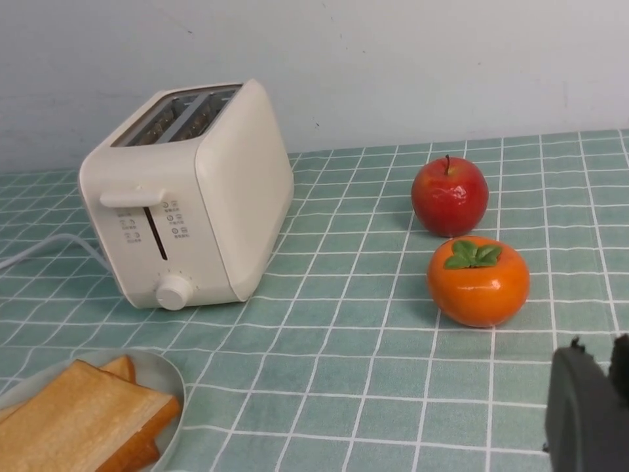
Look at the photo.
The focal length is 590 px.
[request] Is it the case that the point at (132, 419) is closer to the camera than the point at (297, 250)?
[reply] Yes.
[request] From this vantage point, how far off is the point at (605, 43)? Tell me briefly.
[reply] I'd say 70.1 centimeters.
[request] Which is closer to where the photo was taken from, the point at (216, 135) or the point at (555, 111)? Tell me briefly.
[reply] The point at (216, 135), I think.
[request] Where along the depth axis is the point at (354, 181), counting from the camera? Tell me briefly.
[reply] Its depth is about 77.7 centimeters.
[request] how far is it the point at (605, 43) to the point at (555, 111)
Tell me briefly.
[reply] Around 10.0 centimeters.
